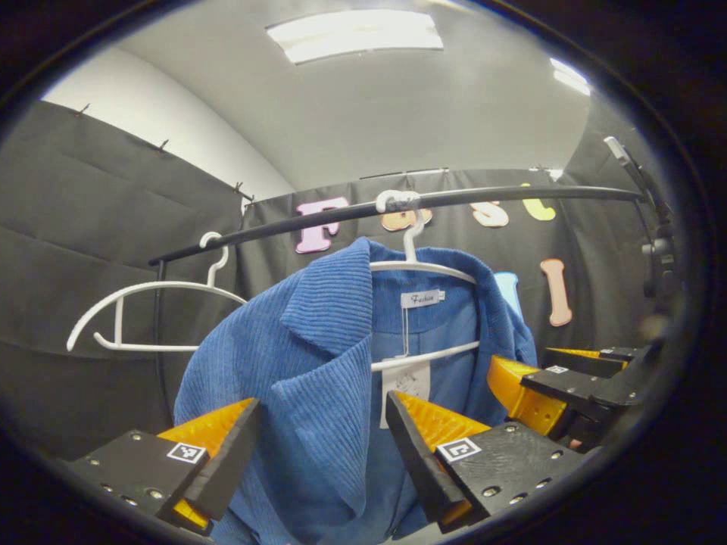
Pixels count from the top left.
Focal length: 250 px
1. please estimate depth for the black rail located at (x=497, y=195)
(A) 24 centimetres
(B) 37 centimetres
A
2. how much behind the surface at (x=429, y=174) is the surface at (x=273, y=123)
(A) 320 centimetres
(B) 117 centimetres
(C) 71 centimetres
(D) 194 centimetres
C
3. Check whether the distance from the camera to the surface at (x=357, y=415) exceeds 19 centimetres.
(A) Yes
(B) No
B
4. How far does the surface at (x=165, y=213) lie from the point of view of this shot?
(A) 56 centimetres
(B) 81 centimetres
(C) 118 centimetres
B
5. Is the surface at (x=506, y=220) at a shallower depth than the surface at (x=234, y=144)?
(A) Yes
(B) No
A
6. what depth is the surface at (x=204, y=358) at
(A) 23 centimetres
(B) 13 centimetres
B
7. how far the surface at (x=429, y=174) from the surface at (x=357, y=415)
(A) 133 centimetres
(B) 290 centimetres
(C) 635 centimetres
A
